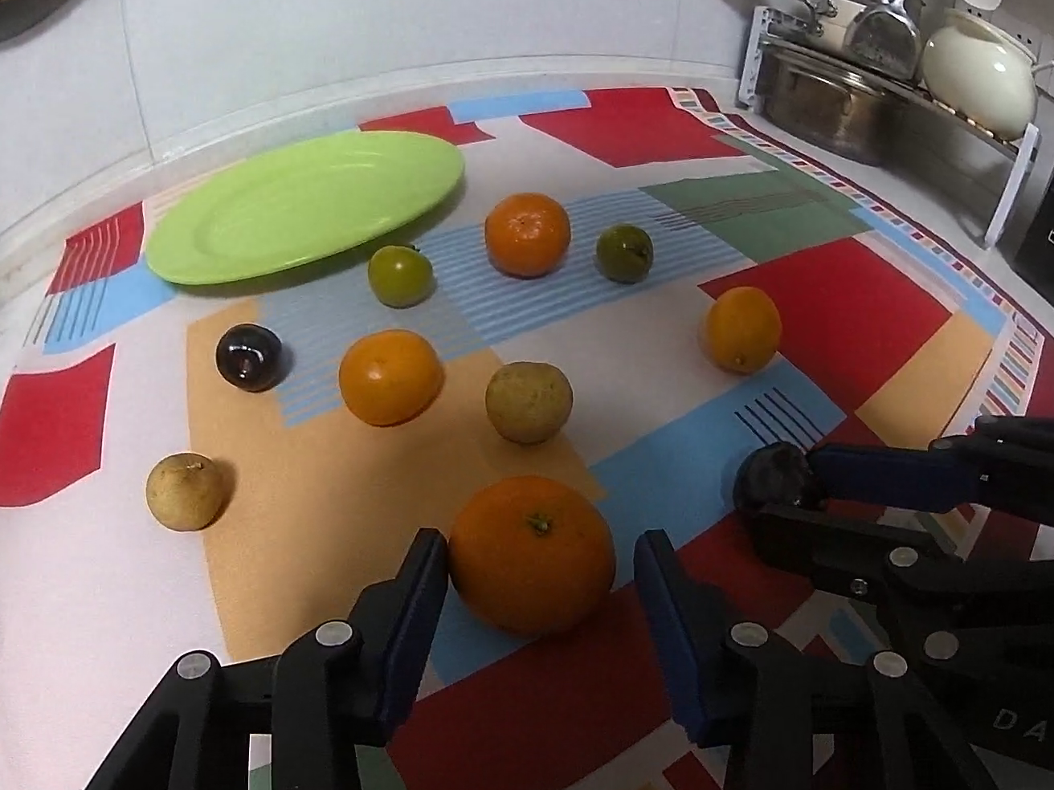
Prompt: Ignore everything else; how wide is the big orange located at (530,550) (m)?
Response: 0.039 meters

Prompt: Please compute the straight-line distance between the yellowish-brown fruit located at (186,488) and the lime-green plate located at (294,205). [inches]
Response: 9.1 inches

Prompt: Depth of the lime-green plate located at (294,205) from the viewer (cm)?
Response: 27.6 centimeters

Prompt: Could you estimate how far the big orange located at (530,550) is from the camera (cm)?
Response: 10.4 centimeters

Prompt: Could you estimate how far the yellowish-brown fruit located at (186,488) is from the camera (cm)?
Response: 12.2 centimeters

